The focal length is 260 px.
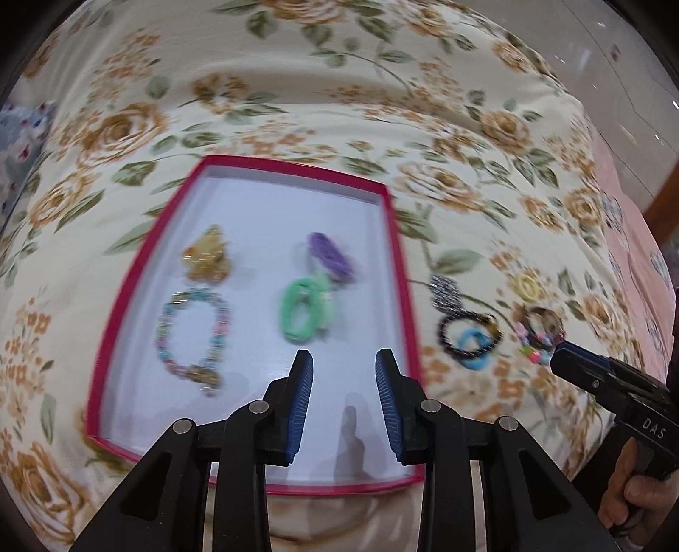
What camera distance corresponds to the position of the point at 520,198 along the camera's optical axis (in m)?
0.42

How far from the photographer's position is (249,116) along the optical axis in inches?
13.78

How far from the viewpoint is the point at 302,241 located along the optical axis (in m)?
0.23

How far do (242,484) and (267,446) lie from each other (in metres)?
0.02

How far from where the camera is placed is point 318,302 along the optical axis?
18.7 centimetres

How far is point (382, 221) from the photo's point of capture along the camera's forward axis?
0.27 m

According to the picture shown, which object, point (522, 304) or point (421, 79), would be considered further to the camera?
point (421, 79)

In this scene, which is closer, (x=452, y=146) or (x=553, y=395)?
(x=553, y=395)

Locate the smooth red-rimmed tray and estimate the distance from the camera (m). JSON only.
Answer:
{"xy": [395, 237], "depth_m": 0.236}

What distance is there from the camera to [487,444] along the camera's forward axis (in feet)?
0.20

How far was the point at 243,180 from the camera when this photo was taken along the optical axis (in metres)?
0.26

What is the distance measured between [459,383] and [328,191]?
0.776ft

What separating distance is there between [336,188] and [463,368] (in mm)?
227

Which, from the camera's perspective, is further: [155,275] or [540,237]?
[540,237]

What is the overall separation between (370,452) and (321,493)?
50mm

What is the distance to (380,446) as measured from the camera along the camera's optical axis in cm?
15.6

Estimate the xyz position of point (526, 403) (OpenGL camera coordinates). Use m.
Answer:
(0.161, -0.100, -0.174)

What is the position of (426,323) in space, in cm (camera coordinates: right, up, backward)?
(7.2, -2.8, -21.9)
